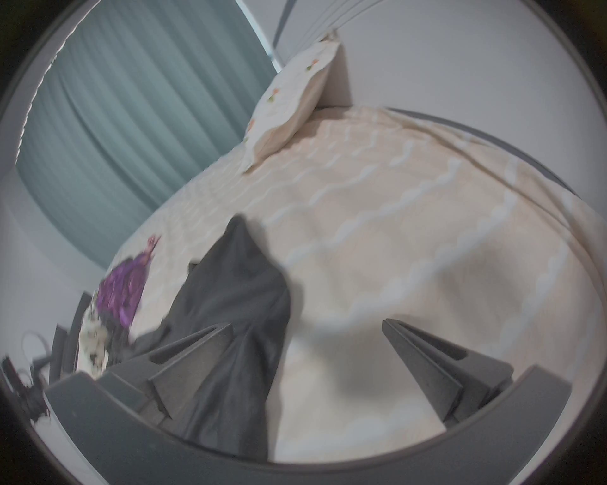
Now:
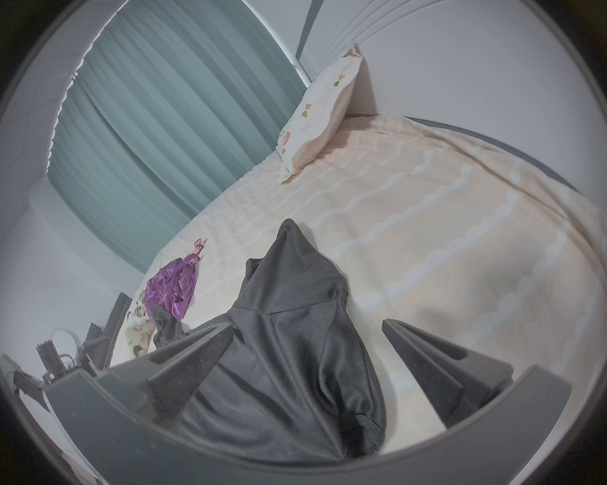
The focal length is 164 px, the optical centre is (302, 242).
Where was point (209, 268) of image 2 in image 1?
[158, 269]
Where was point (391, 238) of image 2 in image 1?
[362, 240]
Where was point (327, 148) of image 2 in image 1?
[295, 137]
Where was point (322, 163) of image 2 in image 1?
[287, 153]
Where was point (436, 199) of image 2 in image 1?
[417, 193]
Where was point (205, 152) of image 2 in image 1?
[171, 140]
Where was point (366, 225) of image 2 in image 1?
[331, 223]
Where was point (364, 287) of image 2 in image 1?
[325, 306]
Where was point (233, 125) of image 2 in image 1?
[203, 113]
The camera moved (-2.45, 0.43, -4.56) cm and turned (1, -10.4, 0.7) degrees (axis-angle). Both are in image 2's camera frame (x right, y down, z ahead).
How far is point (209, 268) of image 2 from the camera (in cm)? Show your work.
Same point in image 1: (158, 269)
Lens distortion: too large to triangulate
Depth ≈ 39.1 cm
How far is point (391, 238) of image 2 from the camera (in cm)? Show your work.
Same point in image 1: (362, 240)
Lens distortion: too large to triangulate
Depth ≈ 17.8 cm
